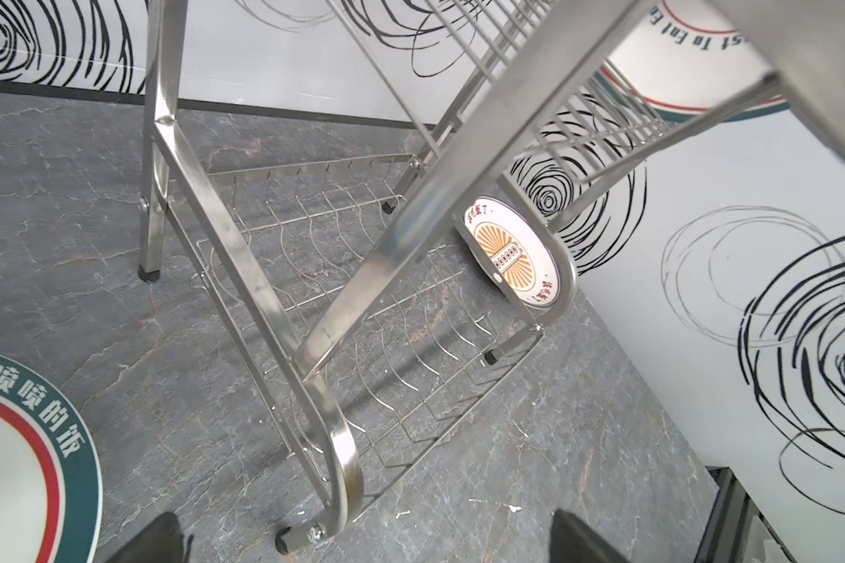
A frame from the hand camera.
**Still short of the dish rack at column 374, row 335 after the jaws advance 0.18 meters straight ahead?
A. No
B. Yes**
B.

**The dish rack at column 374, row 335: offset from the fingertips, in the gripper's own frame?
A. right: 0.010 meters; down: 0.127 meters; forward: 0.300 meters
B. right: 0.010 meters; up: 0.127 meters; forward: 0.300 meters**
A.

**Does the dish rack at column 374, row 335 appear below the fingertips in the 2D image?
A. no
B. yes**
A.

